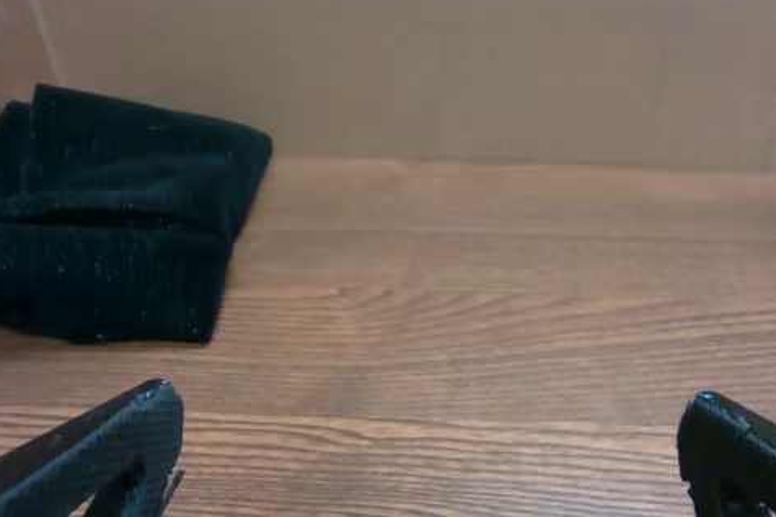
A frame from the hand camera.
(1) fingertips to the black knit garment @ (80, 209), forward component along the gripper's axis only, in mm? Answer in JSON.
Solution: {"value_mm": 244}
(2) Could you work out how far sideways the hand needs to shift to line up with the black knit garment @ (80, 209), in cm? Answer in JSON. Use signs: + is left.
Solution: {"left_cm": 23.5}
